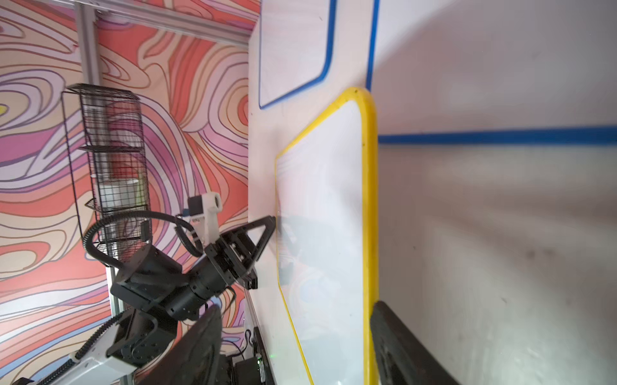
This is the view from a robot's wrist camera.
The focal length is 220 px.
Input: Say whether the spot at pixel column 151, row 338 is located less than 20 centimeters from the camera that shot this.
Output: No
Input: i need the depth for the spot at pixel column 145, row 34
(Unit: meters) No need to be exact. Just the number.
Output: 0.57
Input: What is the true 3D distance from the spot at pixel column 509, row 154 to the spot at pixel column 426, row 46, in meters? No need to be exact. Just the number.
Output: 0.07
